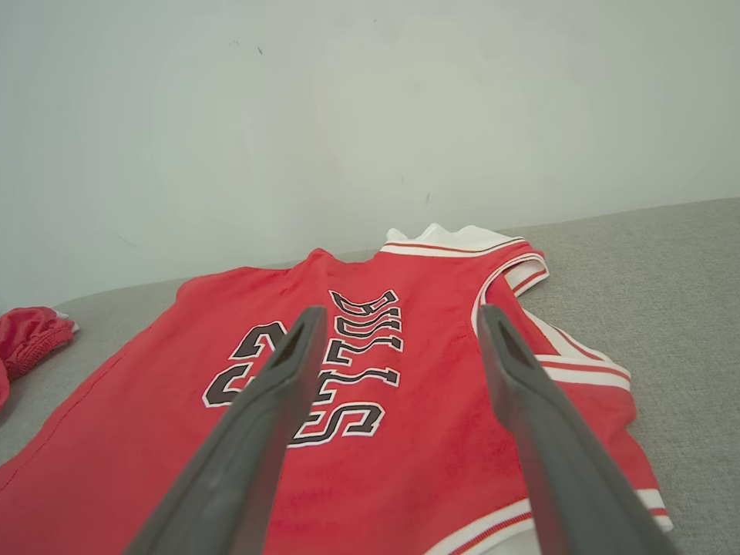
Which is farther out, point x=261, y=435 or point x=56, y=371?
(A) point x=261, y=435 (B) point x=56, y=371
B
How far apart, point to point, are point x=56, y=371 and point x=691, y=385?
(A) 7.1 inches (B) 4.2 inches (C) 12.2 inches (D) 20.9 inches
D
How much more distant from the viewpoint is point x=326, y=62 than point x=691, y=385?
(A) 1.2 inches (B) 2.6 inches (C) 5.6 inches (D) 12.2 inches
D
Checking: how far is point x=339, y=18 from my camera right now?
(A) 18.7 inches (B) 26.3 inches
A
Which of point x=562, y=483 and point x=462, y=394 is at the front, depth-wise?
(A) point x=462, y=394 (B) point x=562, y=483
B
